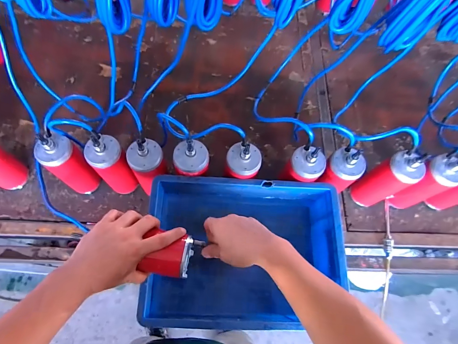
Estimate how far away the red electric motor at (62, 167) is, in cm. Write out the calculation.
Endpoints: (37, 139), (98, 186)
True size ≈ 18.3 cm
Apparent size = √((98 − 37)² + (186 − 139)²) = 77 px
Focal length ≈ 260 px
Distance = focal length × true size / apparent size = 260 × 18.3 / 77 = 61.8 cm
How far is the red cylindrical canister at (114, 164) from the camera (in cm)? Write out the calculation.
Endpoints: (90, 136), (137, 187)
True size ≈ 16.4 cm
Apparent size = √((137 − 90)² + (187 − 136)²) = 69 px
Distance = focal length × true size / apparent size = 260 × 16.4 / 69 = 61.8 cm
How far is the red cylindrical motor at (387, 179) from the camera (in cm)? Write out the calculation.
Endpoints: (351, 198), (423, 159)
True size ≈ 20.4 cm
Apparent size = √((423 − 351)² + (198 − 159)²) = 82 px
Distance = focal length × true size / apparent size = 260 × 20.4 / 82 = 64.7 cm
